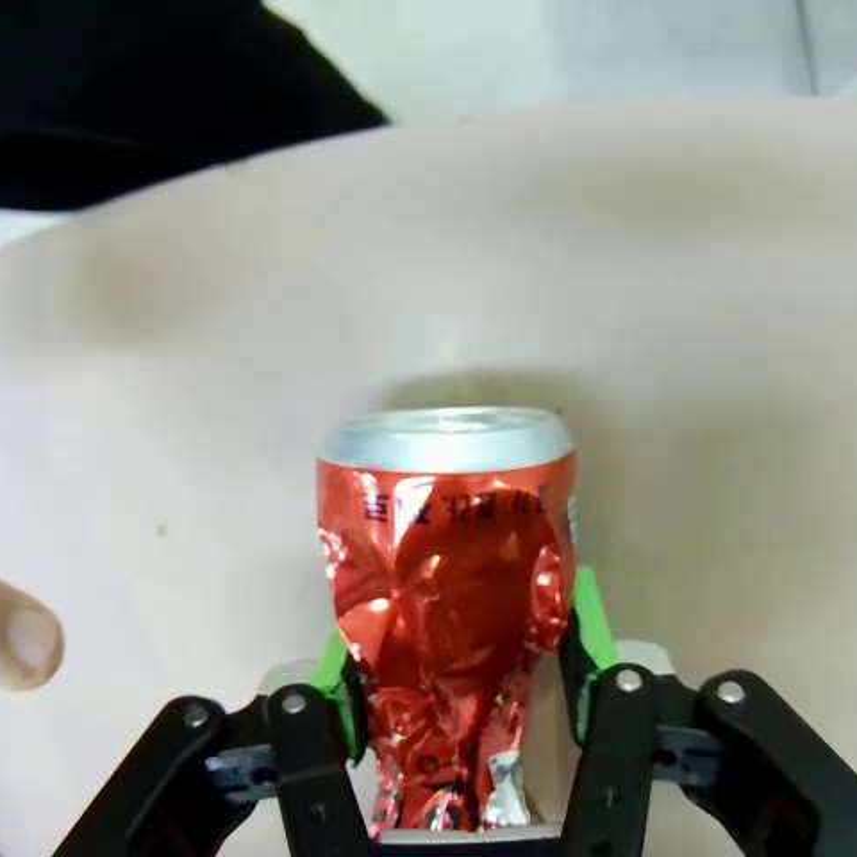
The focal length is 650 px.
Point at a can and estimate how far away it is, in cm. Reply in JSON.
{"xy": [447, 507], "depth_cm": 11.2}
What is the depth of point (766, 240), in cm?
13.3
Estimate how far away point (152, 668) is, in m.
0.185
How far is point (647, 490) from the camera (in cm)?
15.0
